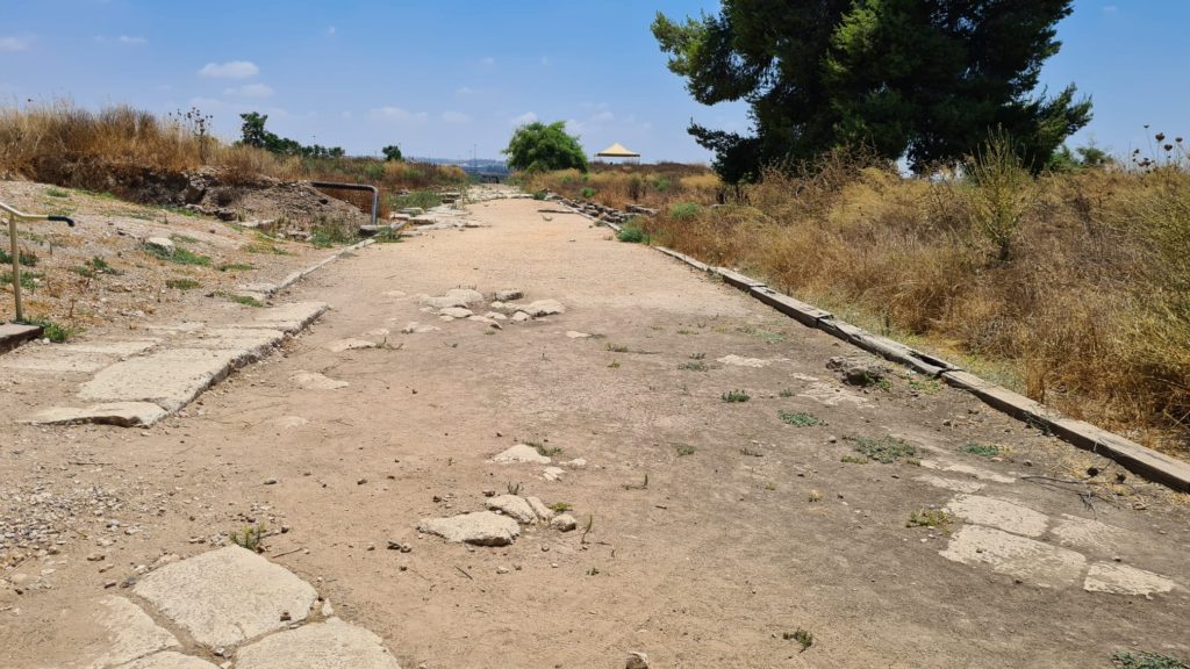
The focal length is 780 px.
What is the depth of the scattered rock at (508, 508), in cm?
354.9
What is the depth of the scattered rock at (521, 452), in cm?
422.3
